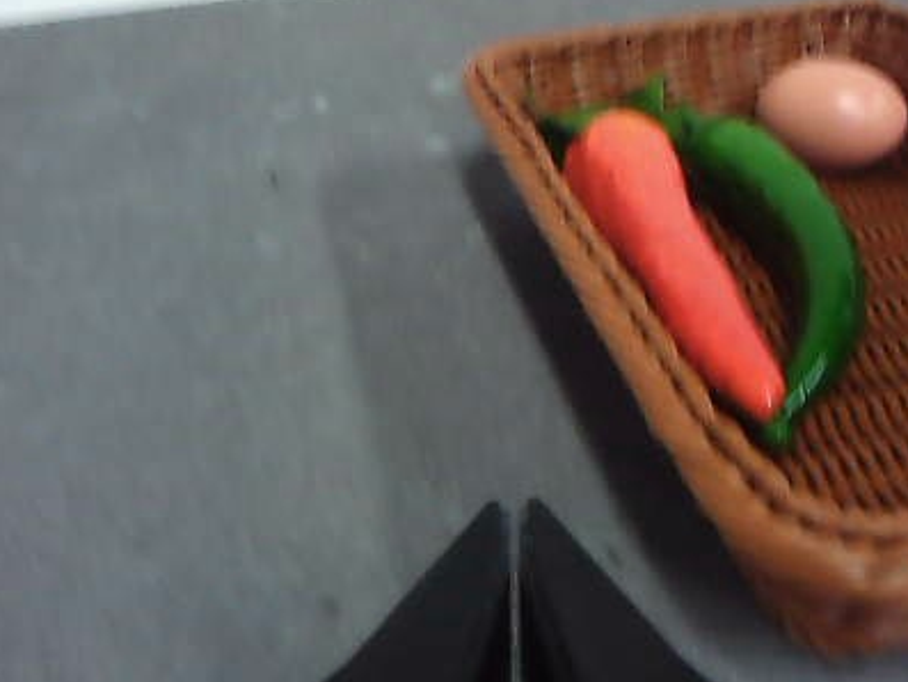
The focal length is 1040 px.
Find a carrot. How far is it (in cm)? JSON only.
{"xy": [623, 170], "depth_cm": 34.8}
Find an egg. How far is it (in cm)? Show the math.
Location: (831, 108)
Edges: (791, 65), (883, 157)
Apparent span = sqrt((883 - 791)**2 + (157 - 65)**2) = 130 px
Real span ~ 5.3 cm
Distance from the camera = focal length * real span / apparent span = 1040 * 5.3 / 130 = 42.4 cm
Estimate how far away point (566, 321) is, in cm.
36.8
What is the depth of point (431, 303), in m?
0.38
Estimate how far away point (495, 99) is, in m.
0.38
